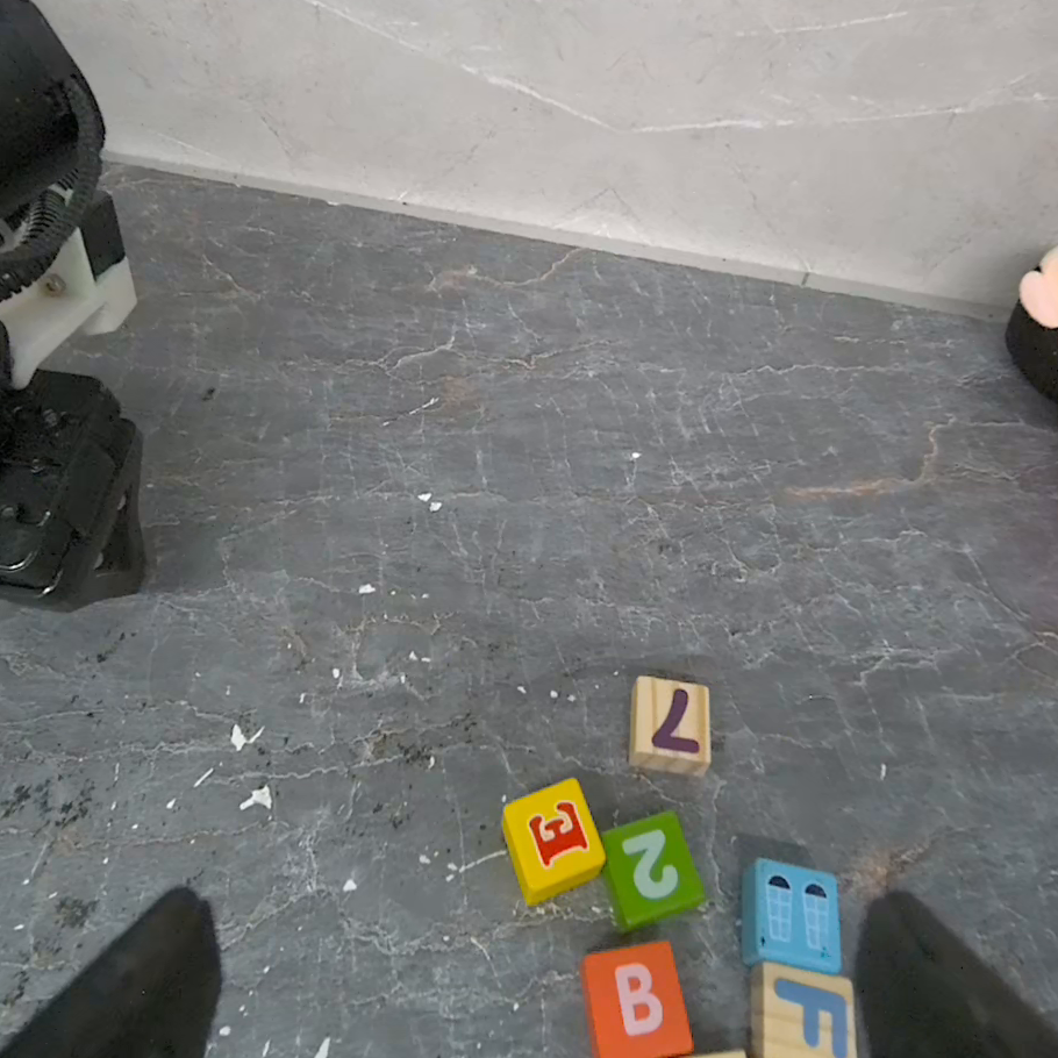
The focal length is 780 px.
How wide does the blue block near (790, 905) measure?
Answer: About 3.3 cm
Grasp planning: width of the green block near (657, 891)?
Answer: About 3.1 cm
